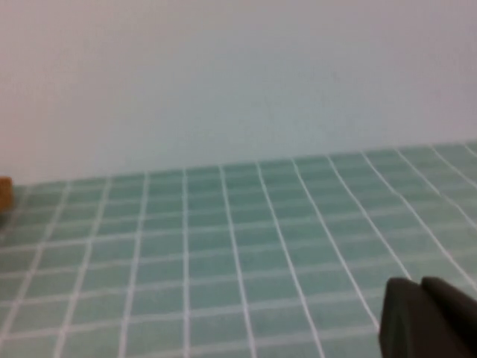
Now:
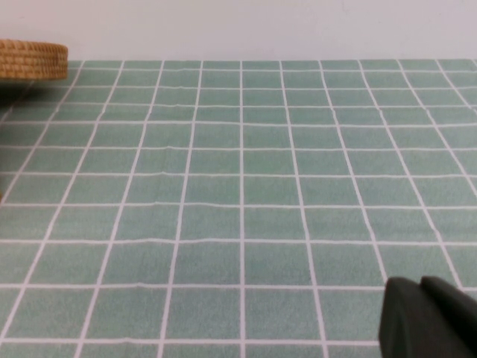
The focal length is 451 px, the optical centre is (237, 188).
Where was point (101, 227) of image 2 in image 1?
[42, 357]
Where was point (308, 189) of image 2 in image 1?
[249, 287]
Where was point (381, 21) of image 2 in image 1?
[307, 123]
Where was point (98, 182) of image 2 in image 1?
[41, 308]
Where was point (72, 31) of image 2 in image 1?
[18, 159]
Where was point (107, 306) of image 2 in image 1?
out of view
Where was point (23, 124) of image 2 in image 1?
out of view
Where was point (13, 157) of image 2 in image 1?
out of view
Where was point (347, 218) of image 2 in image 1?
[290, 314]
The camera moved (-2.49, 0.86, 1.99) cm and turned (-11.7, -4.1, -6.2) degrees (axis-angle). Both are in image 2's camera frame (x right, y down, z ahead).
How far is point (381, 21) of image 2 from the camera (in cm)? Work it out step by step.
Match in image 1: (307, 123)
Lens distortion: small
Without the rotation = (307, 123) rotated by (11.7, 4.1, 6.2) degrees = (357, 34)
Parallax in x = 357 - 381 = -24 px
Pixels from centre = 357 - 237 = 120 px
Depth = (focal length × move right - pixels from centre × move ahead) / parallax = (451 × (-2.49) - 120 × 1.99) / (-24) = (-1122.99 - 238.8) / (-24) = -1361.79 / (-24) = 56.7 cm
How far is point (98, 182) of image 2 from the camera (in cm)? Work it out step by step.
Match in image 1: (41, 308)
Lens distortion: small
Without the rotation = (41, 308) rotated by (11.7, 4.1, 6.2) degrees = (77, 193)
Parallax in x = 77 - 98 = -21 px
Pixels from centre = 77 - 237 = -160 px
Depth = (focal length × move right - pixels from centre × move ahead) / parallax = (451 × (-2.49) - (-160) × 1.99) / (-21) = (-1122.99 - (-318.4)) / (-21) = -804.59 / (-21) = 38.3 cm
